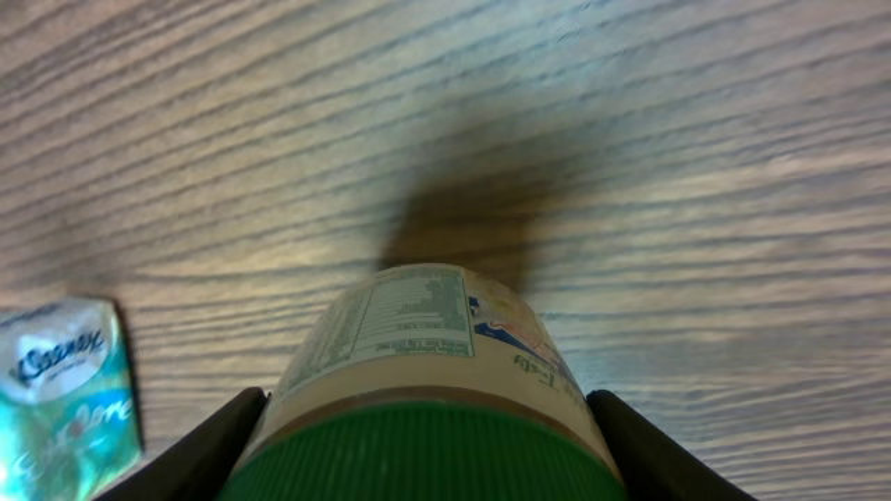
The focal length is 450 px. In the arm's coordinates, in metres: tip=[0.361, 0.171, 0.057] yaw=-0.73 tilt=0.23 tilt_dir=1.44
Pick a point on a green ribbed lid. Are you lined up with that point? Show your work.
Green ribbed lid: pixel (412, 451)
Going straight down, the gripper lands at: (466, 306)
Gap right in the image ≈ 0.000 m
Gap up in the image ≈ 0.018 m, after correcting for the viewing angle (in raw pixels, the point is below the landing spot)
Image right, in the arm's axes = (cos(yaw), sin(yaw)) = (cos(-0.73), sin(-0.73)) = (0.745, -0.667)
Image up, in the arm's axes = (-sin(yaw), cos(yaw)) = (0.667, 0.745)
Move = gap right × image right + gap up × image up = 0.000 × (0.745, -0.667) + 0.018 × (0.667, 0.745) = (0.012, 0.013) m
New position = tip + move = (0.361, 0.171) + (0.012, 0.013) = (0.373, 0.184) m
Distance to move = √(0.012² + 0.013²) = 0.018 m
Lined up (within 0.02 m)? 0.018 < 0.02, so yes
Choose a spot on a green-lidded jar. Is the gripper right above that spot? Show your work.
Green-lidded jar: pixel (428, 409)
Going straight down, the gripper lands at: (466, 306)
Gap right in the image ≈ 0.001 m
Gap up in the image ≈ 0.020 m, after correcting for the viewing angle (in raw pixels, the point is below the landing spot)
Image right, in the arm's axes = (cos(yaw), sin(yaw)) = (cos(-0.73), sin(-0.73)) = (0.745, -0.667)
Image up, in the arm's axes = (-sin(yaw), cos(yaw)) = (0.667, 0.745)
Move = gap right × image right + gap up × image up = 0.001 × (0.745, -0.667) + 0.020 × (0.667, 0.745) = (0.014, 0.014) m
New position = tip + move = (0.361, 0.171) + (0.014, 0.014) = (0.375, 0.185) m
Distance to move = √(0.014² + 0.014²) = 0.01980 m
Lined up (within 0.02 m)? 0.01980 < 0.02, so yes
